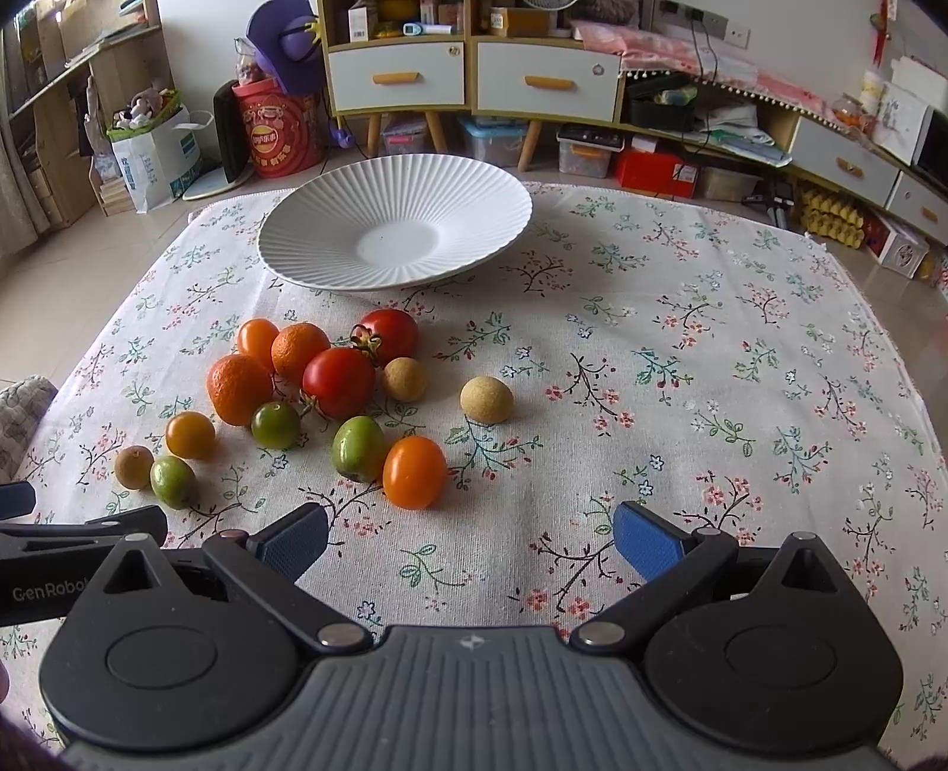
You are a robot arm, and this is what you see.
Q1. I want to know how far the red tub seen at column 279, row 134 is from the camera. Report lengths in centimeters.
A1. Roughly 106.0cm from the viewpoint.

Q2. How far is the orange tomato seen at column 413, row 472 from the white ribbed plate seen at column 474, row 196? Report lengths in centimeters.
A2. Somewhere around 25.0cm.

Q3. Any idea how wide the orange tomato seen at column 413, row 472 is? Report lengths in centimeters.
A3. 3.0cm, roughly.

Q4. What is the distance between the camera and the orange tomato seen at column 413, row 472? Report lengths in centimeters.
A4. Close to 19.5cm.

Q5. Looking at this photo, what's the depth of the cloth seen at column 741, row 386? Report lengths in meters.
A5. Its depth is about 0.251m.

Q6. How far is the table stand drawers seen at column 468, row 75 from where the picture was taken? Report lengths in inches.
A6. Roughly 34.8in from the viewpoint.

